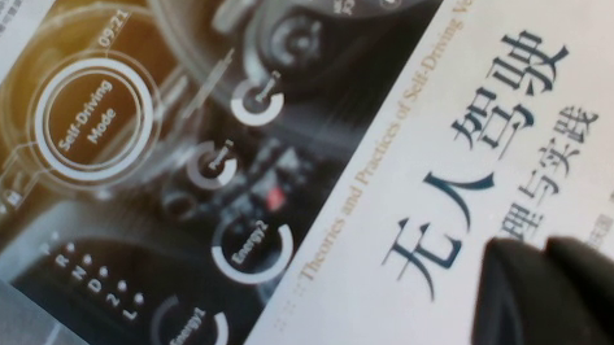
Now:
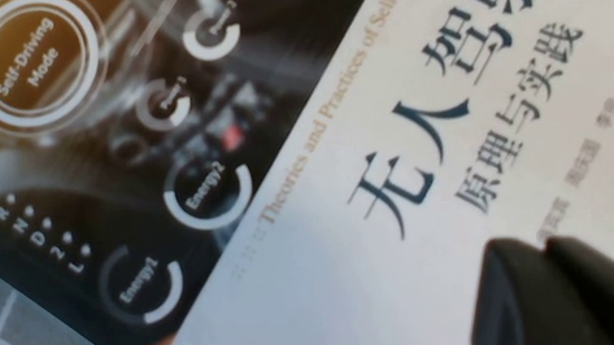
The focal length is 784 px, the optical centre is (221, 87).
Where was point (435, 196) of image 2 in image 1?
[462, 261]
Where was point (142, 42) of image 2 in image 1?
[193, 106]
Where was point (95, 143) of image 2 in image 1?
[149, 198]
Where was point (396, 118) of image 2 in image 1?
[427, 187]
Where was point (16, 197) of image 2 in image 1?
[75, 246]
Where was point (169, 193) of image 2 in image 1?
[216, 248]
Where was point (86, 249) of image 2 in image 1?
[139, 298]
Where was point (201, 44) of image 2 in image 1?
[248, 111]
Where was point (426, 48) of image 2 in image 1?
[455, 123]
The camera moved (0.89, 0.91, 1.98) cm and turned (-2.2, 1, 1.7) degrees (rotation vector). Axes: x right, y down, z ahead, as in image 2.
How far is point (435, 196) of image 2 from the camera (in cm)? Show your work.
In image 1: (462, 261)
Lens distortion: small
With the camera's turn undone = (462, 261) rotated by (2.2, -1, -1.7) degrees = (450, 222)
Disparity in y = 222 - 196 = 26 px
Pixels from centre = 222 - 87 = 135 px
Depth = (focal length · move down - pixels from centre · move ahead) / disparity = (784 · 0.91 - 135 · 1.98) / 26 = (713.44 - 267.3) / 26 = 446.14 / 26 = 17.2 cm
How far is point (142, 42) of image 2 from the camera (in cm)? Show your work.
In image 1: (193, 106)
Lens distortion: small
With the camera's turn undone = (193, 106) rotated by (2.2, -1, -1.7) degrees = (179, 77)
Disparity in x = 179 - 142 = 37 px
Pixels from centre = 179 - 221 = -42 px
Depth = (focal length · move right - pixels from centre · move ahead) / disparity = (784 · 0.89 - (-42) · 1.98) / 37 = (697.76 - (-83.16)) / 37 = 780.92 / 37 = 21.1 cm
